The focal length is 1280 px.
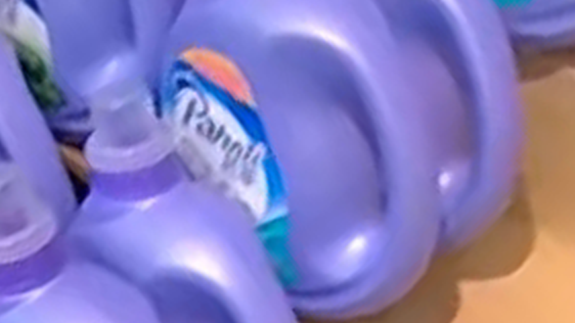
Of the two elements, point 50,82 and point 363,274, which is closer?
point 363,274

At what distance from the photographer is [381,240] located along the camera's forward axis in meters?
0.823

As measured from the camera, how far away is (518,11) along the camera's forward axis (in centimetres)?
87.7

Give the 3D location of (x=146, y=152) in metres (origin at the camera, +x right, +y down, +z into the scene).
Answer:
(-0.090, -0.006, 0.822)

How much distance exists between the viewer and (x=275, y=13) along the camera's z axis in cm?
77.6

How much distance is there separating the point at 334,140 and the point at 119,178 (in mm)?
142

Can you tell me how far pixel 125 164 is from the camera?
2.701 feet

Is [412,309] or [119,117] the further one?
[412,309]

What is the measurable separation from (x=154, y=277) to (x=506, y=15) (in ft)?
0.982

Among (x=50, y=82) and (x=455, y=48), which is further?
(x=50, y=82)

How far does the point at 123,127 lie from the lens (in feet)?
2.688

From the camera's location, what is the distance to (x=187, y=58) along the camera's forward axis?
83.8cm

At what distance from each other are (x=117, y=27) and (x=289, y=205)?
0.224m

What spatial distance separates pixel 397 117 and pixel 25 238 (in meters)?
0.239

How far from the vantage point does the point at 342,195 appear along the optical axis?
81.2cm

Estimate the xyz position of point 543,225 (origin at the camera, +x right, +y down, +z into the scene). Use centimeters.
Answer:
(19.3, 4.9, 95.5)

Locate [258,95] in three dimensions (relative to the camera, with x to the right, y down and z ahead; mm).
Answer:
(-18, -42, 799)

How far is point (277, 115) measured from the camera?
801mm

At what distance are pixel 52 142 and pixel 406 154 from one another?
11.98 inches

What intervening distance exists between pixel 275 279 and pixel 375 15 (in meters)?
0.182

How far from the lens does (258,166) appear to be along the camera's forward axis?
2.710 feet
